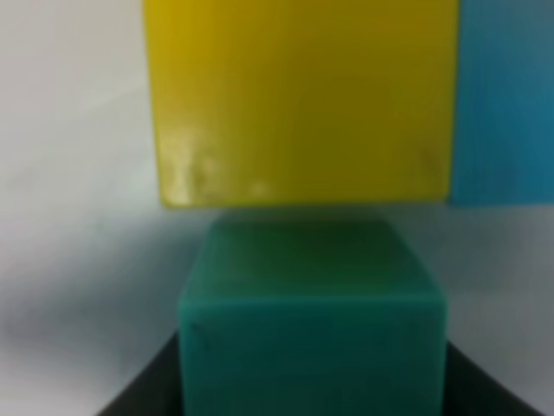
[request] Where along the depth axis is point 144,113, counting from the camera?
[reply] I'd estimate 11.2 cm.
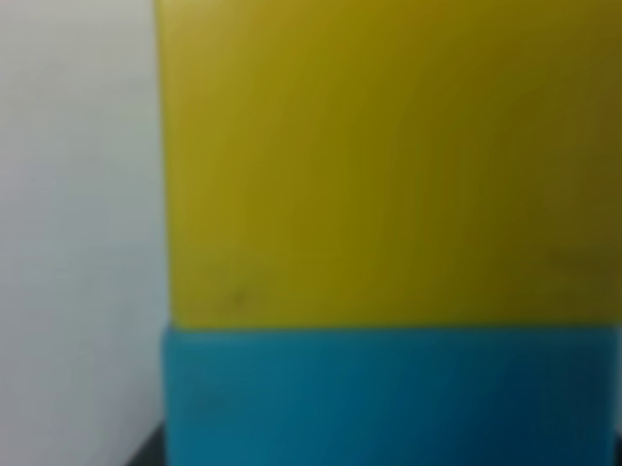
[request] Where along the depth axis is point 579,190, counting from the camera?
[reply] I'd estimate 8.1 cm.
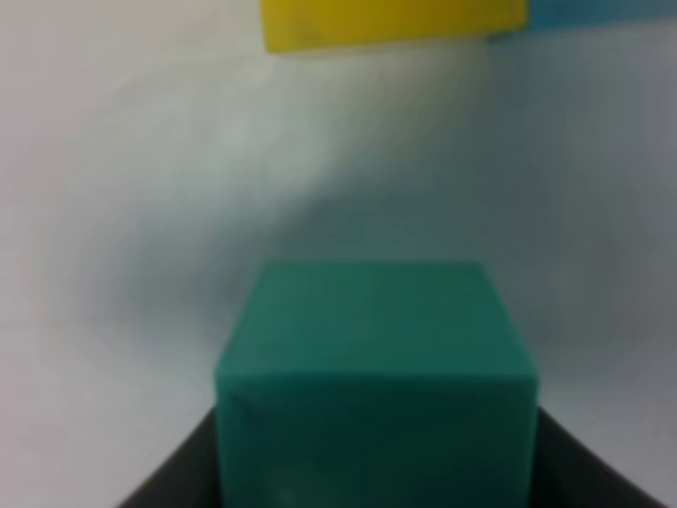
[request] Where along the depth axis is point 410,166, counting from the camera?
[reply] I'd estimate 13.8 cm.
